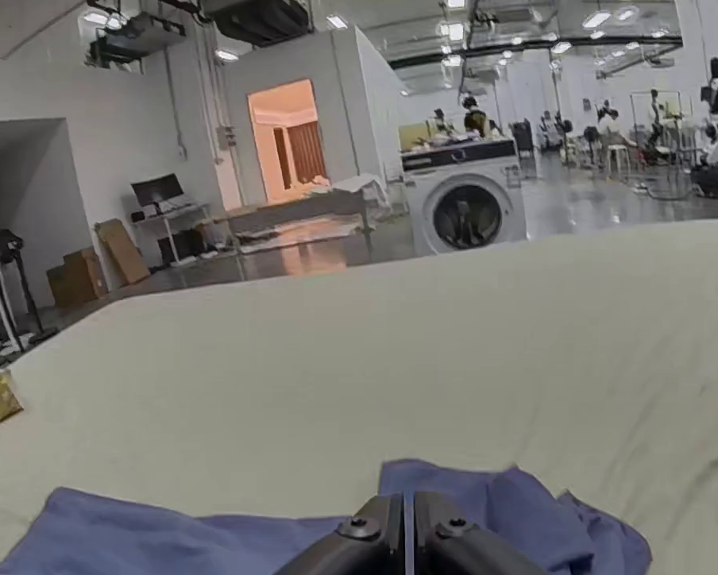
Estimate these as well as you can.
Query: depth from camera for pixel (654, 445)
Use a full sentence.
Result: The scene depth at pixel (654, 445) is 32.6 centimetres.
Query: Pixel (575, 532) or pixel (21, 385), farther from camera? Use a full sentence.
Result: From the camera's viewpoint, the farther of pixel (575, 532) and pixel (21, 385) is pixel (21, 385).
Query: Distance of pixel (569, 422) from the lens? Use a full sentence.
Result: In this image, the depth of pixel (569, 422) is roughly 39.8 centimetres.
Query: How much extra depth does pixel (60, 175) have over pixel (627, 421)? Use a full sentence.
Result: The difference in camera distance, pixel (60, 175) minus pixel (627, 421), is 460.1 centimetres.
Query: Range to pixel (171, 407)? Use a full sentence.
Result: The camera is separated from pixel (171, 407) by 61.3 centimetres.
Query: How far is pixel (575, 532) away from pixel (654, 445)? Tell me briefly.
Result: Straight-line distance, pixel (575, 532) to pixel (654, 445): 14.7 centimetres.
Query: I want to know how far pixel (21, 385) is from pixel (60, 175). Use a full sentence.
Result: The distance separating pixel (21, 385) and pixel (60, 175) is roughly 544.5 centimetres.
